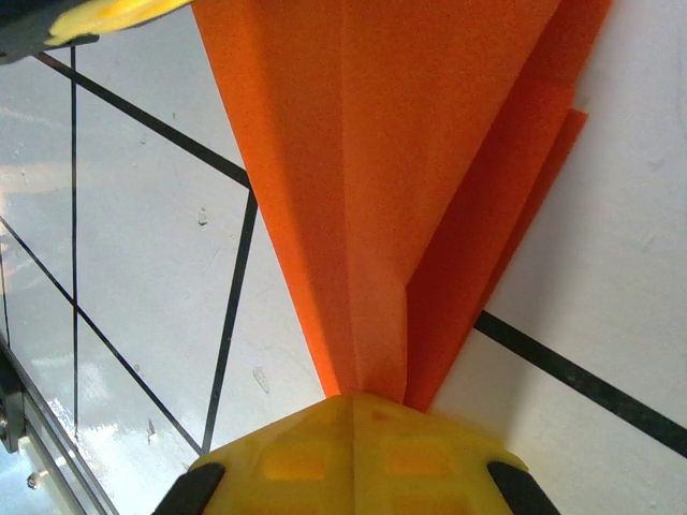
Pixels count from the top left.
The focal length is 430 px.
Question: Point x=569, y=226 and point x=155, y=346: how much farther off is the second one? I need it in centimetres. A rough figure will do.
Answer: Around 9 centimeters

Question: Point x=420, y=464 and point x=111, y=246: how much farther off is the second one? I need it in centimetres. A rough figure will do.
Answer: Around 9 centimeters

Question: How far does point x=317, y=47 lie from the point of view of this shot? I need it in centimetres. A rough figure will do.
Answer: Around 8 centimeters

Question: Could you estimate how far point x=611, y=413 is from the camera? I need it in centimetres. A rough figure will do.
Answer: Around 6 centimeters

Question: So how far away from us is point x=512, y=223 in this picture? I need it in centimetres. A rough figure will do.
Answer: Around 7 centimeters

